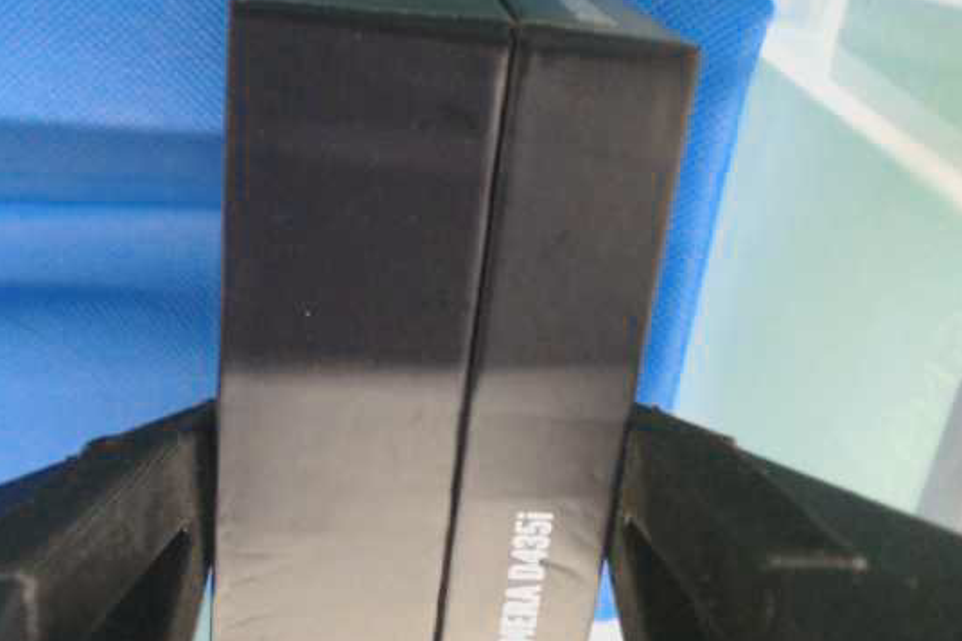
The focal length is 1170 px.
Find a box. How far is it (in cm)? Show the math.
Pixel: (442, 394)
Endpoints: (221, 358), (639, 370)
Size in the image = sqrt((639 - 221)**2 + (370 - 358)**2) = 418 px
True size ~ 4.8 cm
Depth = focal length * true size / size in the image = 1170 * 4.8 / 418 = 13.4 cm
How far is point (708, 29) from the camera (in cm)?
20.4
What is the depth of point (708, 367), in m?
0.233
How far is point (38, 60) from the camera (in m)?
0.210
